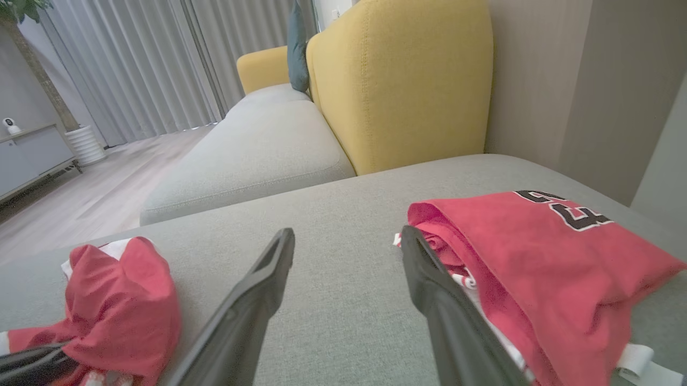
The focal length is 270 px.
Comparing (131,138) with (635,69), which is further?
(131,138)

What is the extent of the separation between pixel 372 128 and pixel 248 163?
34.7 centimetres

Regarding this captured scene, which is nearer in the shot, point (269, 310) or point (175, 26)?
point (269, 310)

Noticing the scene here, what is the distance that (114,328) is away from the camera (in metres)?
0.184

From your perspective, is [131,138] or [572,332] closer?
[572,332]

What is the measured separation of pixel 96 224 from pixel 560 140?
6.641ft

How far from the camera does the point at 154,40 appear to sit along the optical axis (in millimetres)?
2963

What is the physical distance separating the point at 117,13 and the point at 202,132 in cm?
154.9

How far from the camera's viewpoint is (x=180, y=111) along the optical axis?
3.383 meters

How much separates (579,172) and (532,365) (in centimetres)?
51.7

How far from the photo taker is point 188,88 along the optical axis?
3258 millimetres

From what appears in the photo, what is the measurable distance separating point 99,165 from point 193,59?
1.611 metres

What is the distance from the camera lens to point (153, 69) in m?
3.099

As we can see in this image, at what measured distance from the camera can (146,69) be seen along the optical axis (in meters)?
3.092

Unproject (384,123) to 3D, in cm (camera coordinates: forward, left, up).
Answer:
(57.3, -8.7, 19.8)

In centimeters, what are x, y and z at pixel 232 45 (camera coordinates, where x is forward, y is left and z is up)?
(315.8, 135.3, 205.1)

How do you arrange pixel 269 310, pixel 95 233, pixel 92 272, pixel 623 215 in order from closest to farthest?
pixel 269 310, pixel 92 272, pixel 623 215, pixel 95 233

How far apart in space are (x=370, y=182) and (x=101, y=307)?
376 millimetres

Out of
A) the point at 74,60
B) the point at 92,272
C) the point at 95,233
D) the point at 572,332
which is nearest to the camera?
the point at 572,332

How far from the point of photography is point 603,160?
1.663ft

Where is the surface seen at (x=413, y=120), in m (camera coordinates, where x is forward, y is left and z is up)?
(0.571, -0.149, 0.204)

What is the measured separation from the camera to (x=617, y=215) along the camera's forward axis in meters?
0.313

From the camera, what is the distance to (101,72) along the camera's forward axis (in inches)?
118.49
